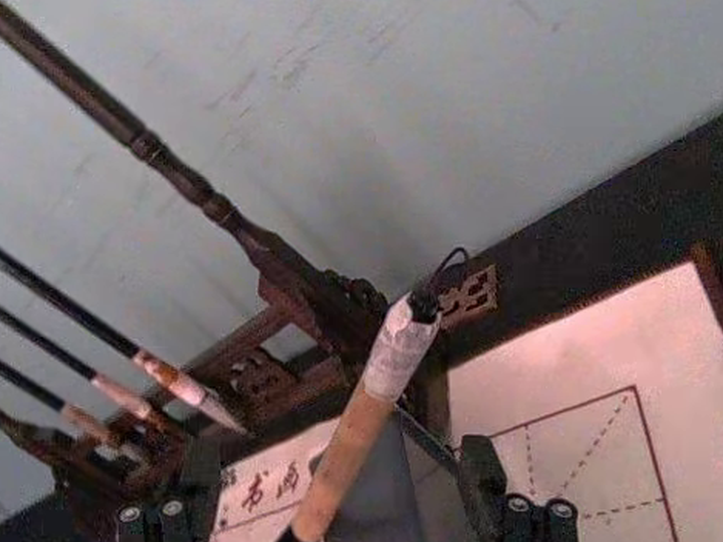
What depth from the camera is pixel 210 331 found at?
1.642 ft

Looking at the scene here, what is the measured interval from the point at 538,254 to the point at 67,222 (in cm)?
33.1

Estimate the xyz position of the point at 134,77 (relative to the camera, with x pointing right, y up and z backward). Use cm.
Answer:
(-13.6, 11.6, -35.2)

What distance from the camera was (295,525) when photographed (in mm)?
229

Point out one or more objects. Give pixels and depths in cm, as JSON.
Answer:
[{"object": "brush", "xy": [349, 445], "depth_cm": 19.9}]

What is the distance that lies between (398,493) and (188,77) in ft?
0.848

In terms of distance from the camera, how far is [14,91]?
1.201 feet

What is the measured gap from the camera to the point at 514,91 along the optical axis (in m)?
0.338

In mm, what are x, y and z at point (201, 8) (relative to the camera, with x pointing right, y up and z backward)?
(-87, 143, -322)

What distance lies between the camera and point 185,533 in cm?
13.0

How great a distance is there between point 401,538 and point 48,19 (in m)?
0.329

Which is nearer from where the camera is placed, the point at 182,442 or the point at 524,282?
the point at 524,282

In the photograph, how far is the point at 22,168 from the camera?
407mm

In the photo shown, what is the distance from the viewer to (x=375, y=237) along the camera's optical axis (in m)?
0.415

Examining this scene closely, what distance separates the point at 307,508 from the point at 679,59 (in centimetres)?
28.3

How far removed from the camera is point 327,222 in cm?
41.0

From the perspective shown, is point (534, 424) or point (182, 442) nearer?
point (534, 424)

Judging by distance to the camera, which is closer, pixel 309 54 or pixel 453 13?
pixel 453 13
